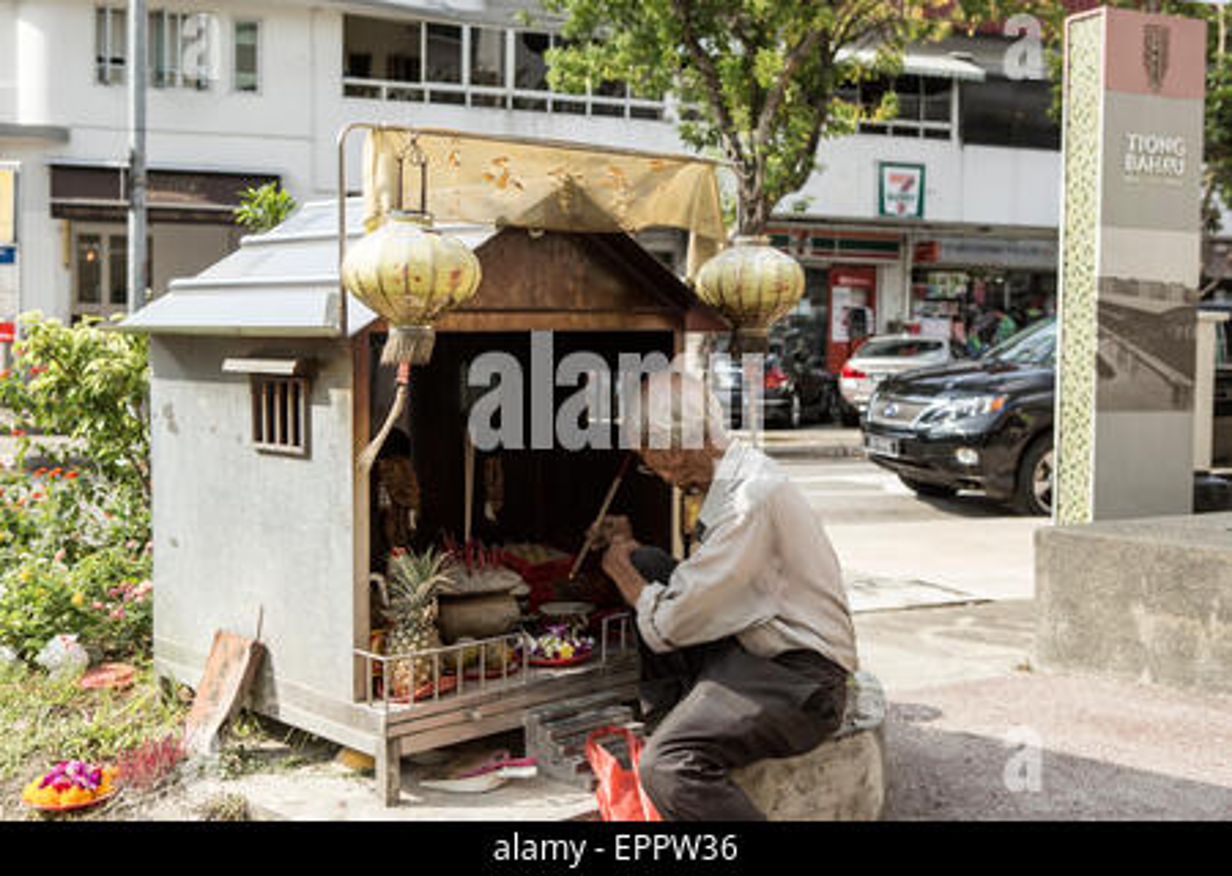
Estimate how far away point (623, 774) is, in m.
3.674
